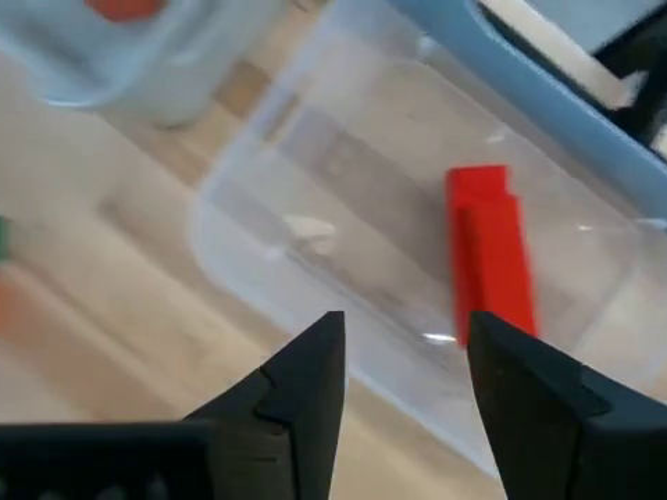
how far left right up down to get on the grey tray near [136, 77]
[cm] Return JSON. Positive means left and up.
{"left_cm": 9.1, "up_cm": 5.8}
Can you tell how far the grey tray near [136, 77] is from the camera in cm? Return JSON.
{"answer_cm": 15.7}
